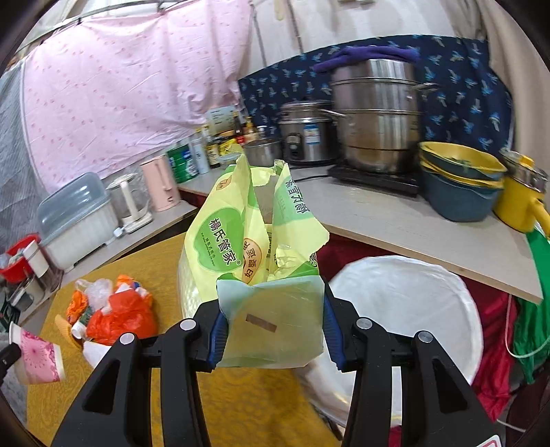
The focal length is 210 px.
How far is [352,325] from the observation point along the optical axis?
74mm

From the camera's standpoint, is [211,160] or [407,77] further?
[211,160]

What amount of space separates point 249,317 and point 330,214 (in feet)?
1.322

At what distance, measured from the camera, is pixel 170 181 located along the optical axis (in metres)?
0.842

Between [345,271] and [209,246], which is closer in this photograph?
[209,246]

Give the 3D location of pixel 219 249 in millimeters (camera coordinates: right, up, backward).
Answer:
(-38, -12, -138)

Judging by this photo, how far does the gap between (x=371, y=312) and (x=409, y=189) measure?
314 mm

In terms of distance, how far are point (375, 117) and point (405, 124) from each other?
8.2 cm

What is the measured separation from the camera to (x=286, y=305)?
9.3cm

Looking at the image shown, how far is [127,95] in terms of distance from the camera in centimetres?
68.8

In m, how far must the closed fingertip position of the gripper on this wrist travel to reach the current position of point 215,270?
0.042

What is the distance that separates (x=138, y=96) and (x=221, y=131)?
557 millimetres

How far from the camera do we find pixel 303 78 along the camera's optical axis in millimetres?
829

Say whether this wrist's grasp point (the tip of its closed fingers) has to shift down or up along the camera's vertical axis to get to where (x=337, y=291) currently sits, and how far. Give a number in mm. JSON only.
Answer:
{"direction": "down", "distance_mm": 51}

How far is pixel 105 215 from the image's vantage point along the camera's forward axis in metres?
0.653

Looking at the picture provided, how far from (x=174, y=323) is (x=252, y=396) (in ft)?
0.611

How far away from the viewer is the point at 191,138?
3.592ft

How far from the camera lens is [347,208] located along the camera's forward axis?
47.4 cm

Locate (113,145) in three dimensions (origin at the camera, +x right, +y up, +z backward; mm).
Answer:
(-784, 413, -744)

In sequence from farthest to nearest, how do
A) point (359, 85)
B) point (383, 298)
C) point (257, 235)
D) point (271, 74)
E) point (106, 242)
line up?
point (271, 74), point (106, 242), point (359, 85), point (383, 298), point (257, 235)

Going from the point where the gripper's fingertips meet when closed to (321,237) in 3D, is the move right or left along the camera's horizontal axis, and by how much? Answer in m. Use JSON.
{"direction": "right", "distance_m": 0.023}

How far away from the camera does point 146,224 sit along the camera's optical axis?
77.9 centimetres

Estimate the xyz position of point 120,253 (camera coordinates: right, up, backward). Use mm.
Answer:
(-571, -81, -627)

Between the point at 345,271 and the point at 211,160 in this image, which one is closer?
the point at 345,271

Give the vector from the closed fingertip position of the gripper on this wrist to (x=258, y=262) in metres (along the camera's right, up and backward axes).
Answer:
(-0.012, 0.017, -0.004)

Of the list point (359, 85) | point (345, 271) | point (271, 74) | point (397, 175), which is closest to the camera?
point (345, 271)

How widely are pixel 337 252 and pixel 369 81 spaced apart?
454mm
